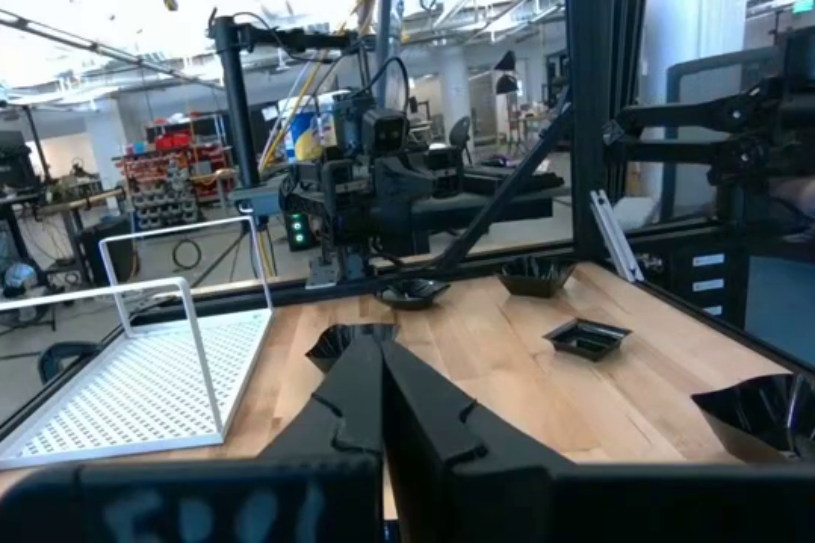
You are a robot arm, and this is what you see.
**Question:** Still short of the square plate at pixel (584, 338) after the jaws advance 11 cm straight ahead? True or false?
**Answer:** True.

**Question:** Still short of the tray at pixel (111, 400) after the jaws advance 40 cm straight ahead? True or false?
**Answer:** False.

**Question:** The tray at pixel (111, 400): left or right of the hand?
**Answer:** Left.

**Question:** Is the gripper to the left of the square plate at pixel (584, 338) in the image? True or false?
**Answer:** True.

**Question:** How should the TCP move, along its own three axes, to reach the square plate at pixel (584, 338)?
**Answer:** 18.7 cm right / 12.7 cm down / 25.8 cm forward.

